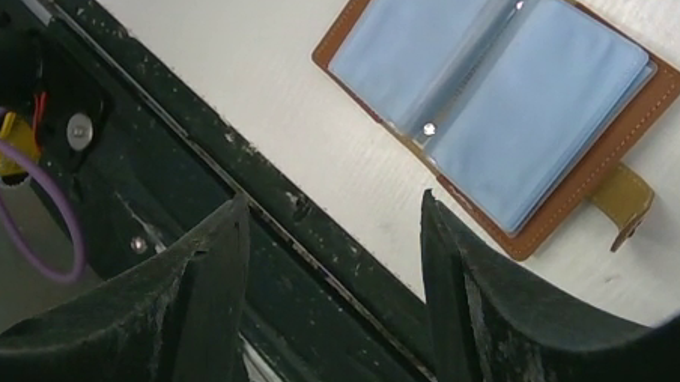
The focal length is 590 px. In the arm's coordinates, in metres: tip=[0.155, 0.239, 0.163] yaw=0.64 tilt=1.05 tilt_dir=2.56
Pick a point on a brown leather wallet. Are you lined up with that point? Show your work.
Brown leather wallet: at (665, 84)
Going straight down, the gripper lands at: (498, 200)
Error right in the image ≈ 0.068 m
Error up in the image ≈ 0.046 m
Image right, in the arm's axes = (cos(yaw), sin(yaw)) = (cos(0.64), sin(0.64)) = (0.802, 0.597)
Image up, in the arm's axes = (-sin(yaw), cos(yaw)) = (-0.597, 0.802)
Move = error right × image right + error up × image up = 0.068 × (0.802, 0.597) + 0.046 × (-0.597, 0.802) = (0.027, 0.077) m
New position = tip + move = (0.155, 0.239) + (0.027, 0.077) = (0.182, 0.316) m
Distance to move = √(0.027² + 0.077²) = 0.082 m
Lined up (within 0.02 m)? 0.082 ≥ 0.02, so no
